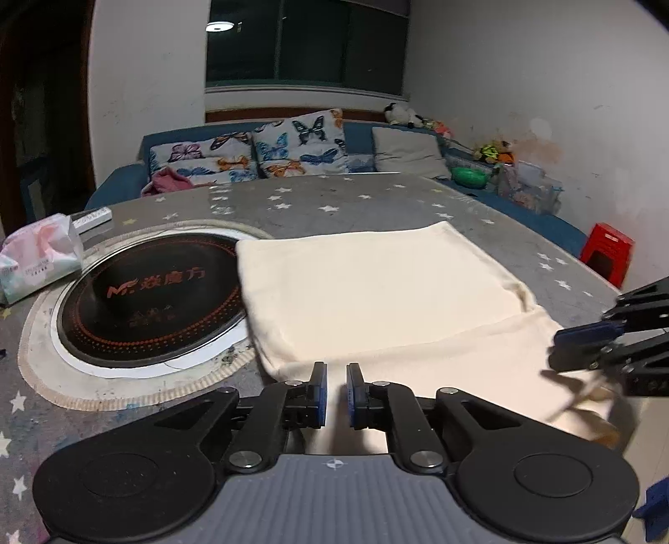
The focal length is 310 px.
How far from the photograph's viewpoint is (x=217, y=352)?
0.215 m

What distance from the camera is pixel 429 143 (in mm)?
2180

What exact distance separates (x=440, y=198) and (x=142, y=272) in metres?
0.545

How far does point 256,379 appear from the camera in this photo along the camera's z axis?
0.642ft

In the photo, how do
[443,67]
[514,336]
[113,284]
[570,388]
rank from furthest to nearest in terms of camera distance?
1. [443,67]
2. [113,284]
3. [514,336]
4. [570,388]

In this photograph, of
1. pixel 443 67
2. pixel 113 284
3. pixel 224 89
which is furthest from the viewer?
pixel 443 67

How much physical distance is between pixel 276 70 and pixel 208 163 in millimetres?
1416

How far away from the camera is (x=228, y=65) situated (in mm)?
1969

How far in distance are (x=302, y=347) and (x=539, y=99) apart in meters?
2.468

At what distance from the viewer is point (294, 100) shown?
2.156 meters

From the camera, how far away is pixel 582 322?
26.8cm

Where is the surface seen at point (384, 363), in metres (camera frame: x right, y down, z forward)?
(0.031, 0.044, 0.194)

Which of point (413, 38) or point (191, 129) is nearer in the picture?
point (191, 129)

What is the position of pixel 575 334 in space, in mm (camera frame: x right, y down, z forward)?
(164, 28, 165)

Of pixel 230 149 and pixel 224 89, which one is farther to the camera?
pixel 224 89

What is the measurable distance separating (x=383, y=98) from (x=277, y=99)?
1069 millimetres

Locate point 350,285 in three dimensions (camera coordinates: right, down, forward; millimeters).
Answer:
(13, -8, 283)

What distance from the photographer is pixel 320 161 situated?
185.4 cm

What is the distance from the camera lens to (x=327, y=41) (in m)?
2.185

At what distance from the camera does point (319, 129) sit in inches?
70.60

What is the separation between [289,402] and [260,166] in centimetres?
189.2

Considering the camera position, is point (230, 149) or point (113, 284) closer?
point (113, 284)

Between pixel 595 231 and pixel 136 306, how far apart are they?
6.439 feet
